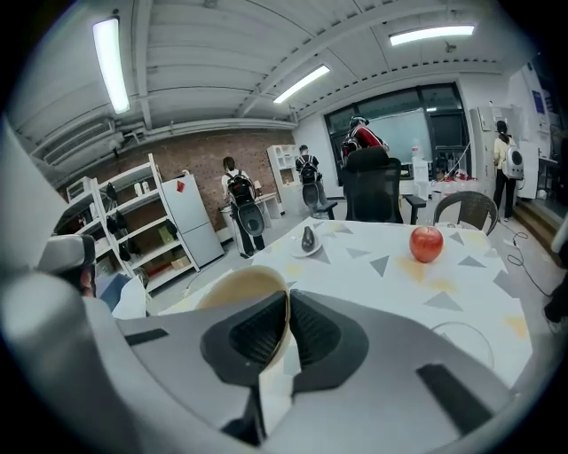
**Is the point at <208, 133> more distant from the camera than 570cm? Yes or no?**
No.

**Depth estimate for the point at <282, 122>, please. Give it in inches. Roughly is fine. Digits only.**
123

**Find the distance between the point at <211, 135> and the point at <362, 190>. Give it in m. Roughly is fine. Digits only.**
3.18

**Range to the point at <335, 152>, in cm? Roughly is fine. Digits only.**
362

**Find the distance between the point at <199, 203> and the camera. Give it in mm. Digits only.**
1971

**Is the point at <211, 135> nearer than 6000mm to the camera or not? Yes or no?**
Yes.

